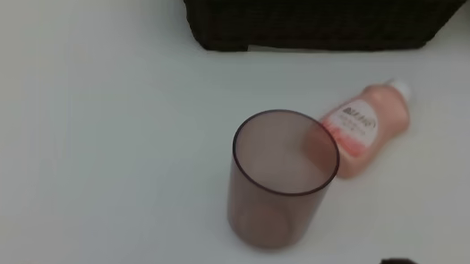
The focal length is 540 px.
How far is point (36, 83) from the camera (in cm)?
49.7
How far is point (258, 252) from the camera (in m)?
0.401
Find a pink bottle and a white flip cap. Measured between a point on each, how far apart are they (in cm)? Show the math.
Pink bottle: pixel (375, 116), depth ~ 44.2 cm
White flip cap: pixel (401, 86), depth ~ 47.3 cm
Offset across the image ~ 4.3 cm
Depth offset = 47.3 - 44.2 = 3.1 cm
Total distance = sqrt(offset across the image**2 + depth offset**2) = sqrt(4.3**2 + 3.1**2) = 5.3 cm
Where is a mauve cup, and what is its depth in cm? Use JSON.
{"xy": [286, 153], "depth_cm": 38.0}
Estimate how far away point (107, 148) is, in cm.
45.5
